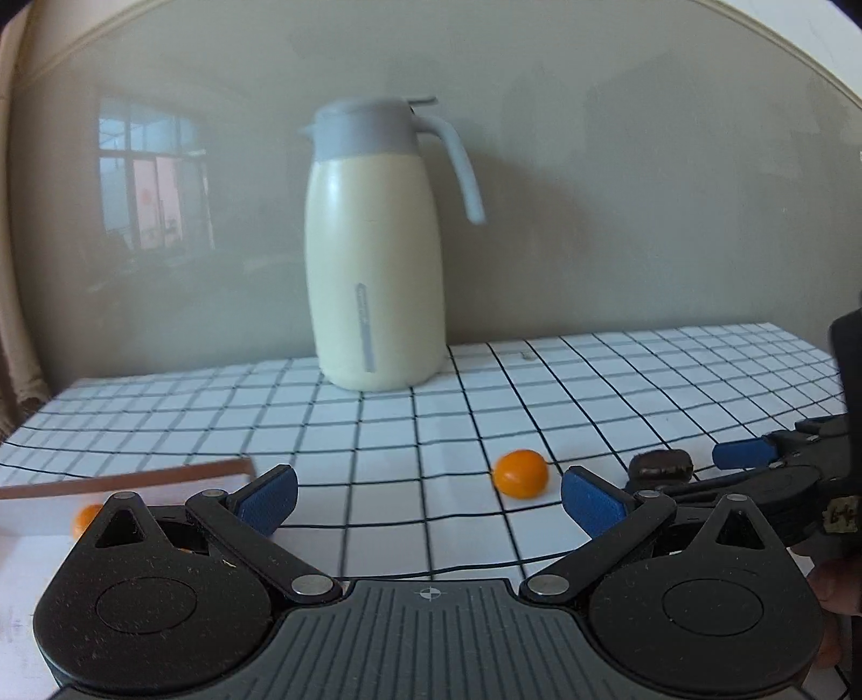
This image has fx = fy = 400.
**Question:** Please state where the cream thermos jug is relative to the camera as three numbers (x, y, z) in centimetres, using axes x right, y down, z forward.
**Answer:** -4.9, -11.2, 32.1

